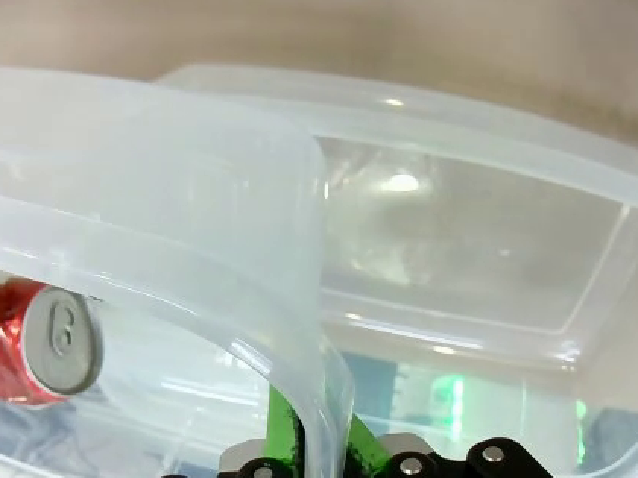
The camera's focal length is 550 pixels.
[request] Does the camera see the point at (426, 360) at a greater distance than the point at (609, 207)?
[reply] Yes
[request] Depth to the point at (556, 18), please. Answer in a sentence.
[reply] From the lens, the point at (556, 18) is about 230 millimetres away.
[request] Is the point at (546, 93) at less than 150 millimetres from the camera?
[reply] No
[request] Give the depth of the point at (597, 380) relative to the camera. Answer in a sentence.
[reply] The camera depth at the point at (597, 380) is 356 millimetres.
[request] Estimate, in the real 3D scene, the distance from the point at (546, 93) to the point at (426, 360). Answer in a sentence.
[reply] Between the point at (546, 93) and the point at (426, 360), the distance is 199 millimetres.
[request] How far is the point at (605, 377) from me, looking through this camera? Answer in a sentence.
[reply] The distance from the camera to the point at (605, 377) is 353 millimetres.
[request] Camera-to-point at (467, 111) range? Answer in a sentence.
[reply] In camera coordinates, the point at (467, 111) has a depth of 250 millimetres.
